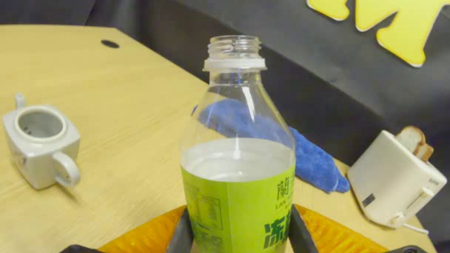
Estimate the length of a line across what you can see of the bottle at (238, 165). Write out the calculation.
Physical size ≈ 5.5 cm
Edges: (181, 165), (294, 165)
Apparent size = 294 − 181 = 113 px
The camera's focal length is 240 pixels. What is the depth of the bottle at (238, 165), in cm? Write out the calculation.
Depth = focal length × physical size / apparent size = 240 × 5.5 / 113 = 11.7 cm
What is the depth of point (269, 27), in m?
0.62
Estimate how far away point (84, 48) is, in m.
0.47
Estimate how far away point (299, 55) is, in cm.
59.8
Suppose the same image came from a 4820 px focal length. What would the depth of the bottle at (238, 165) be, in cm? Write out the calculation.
Depth = focal length × physical size / apparent size = 4820 × 5.5 / 113 = 234.6 cm
